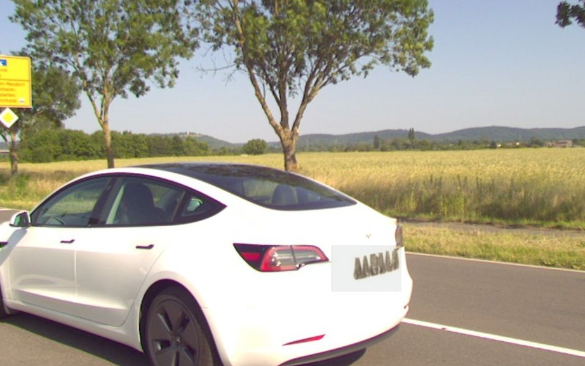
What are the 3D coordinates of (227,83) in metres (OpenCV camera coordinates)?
(-2.91, -4.30, 27.87)

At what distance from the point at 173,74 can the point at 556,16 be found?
65.1 ft

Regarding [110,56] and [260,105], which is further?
[110,56]

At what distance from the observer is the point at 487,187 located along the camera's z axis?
23010 mm

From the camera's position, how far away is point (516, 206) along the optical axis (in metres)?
18.5

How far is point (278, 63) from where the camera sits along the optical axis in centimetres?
2438

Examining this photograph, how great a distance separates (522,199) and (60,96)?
36093 millimetres

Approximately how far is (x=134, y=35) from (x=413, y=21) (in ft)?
46.5

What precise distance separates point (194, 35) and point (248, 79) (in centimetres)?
342

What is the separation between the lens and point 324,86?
24734 millimetres

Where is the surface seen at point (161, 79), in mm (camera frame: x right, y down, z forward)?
(-6762, -5194, 32419)

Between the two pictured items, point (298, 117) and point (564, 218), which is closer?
point (564, 218)

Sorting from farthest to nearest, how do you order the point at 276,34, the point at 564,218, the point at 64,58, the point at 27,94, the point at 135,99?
the point at 135,99, the point at 64,58, the point at 27,94, the point at 276,34, the point at 564,218

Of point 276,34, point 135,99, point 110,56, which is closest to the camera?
point 276,34

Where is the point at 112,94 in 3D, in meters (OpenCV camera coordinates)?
(-9.86, -4.67, 34.21)

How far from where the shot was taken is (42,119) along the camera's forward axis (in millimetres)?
45866

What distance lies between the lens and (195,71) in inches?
1063

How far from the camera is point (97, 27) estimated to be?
30.0 meters

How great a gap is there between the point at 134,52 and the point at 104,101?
481cm

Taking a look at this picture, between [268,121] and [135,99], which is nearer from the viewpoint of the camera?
[268,121]

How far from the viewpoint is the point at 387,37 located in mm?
25247

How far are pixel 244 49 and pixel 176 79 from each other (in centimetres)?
915

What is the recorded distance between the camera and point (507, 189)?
21702 mm
